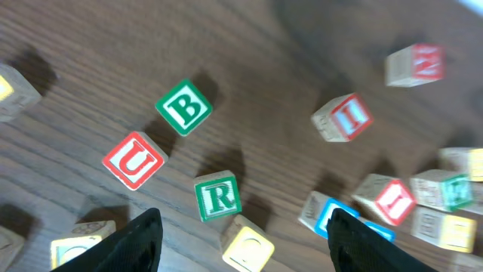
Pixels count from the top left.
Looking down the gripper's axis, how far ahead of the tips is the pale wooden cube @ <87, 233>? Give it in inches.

1.9in ahead.

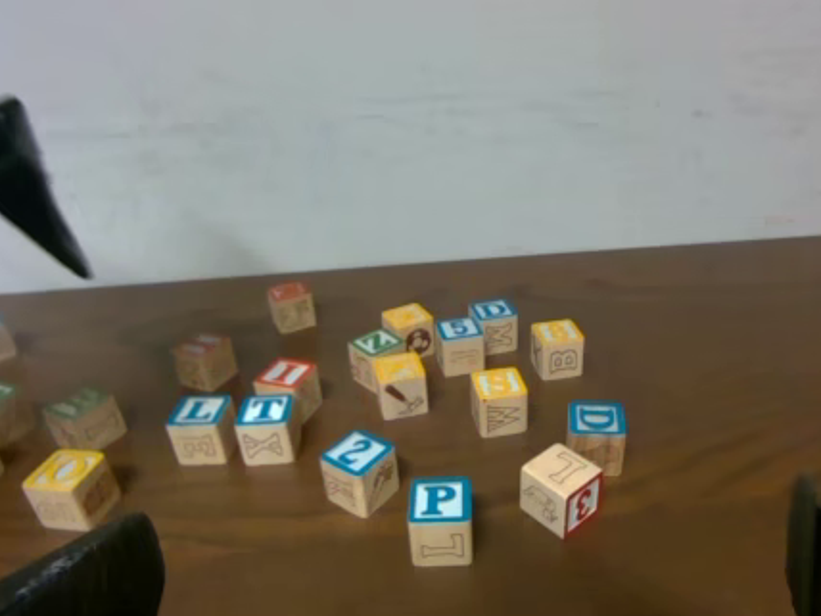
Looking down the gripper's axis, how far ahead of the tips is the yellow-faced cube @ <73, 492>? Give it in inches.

7.1in ahead.

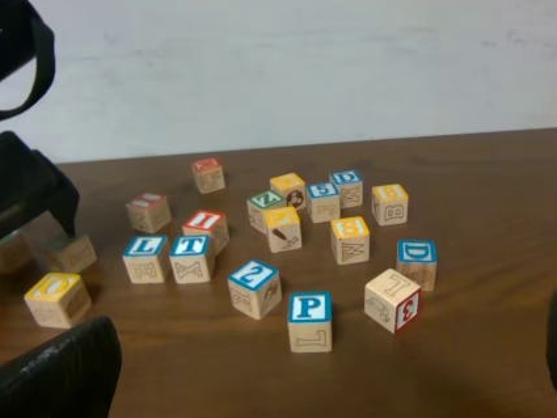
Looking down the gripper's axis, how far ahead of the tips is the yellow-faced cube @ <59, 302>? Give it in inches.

7.1in ahead.

